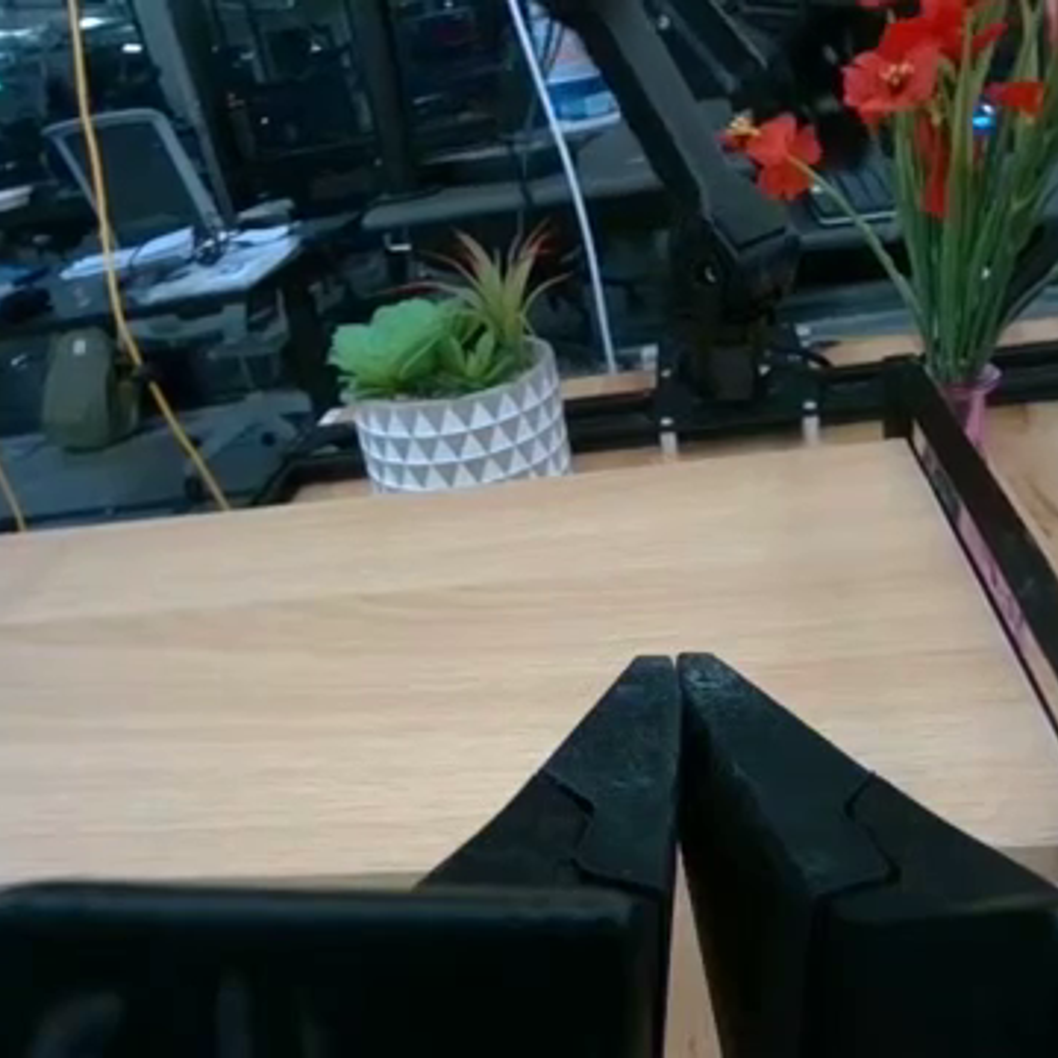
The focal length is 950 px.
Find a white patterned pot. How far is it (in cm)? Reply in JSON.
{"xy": [480, 439], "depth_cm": 56.3}
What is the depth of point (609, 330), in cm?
106.4
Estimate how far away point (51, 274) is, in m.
2.112
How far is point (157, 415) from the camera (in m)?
3.244
